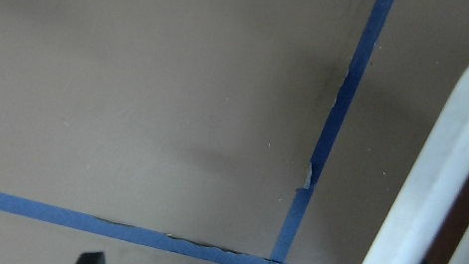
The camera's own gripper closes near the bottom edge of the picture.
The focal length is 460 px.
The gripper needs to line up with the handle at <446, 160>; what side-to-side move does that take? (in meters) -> 0.049 m to the right.
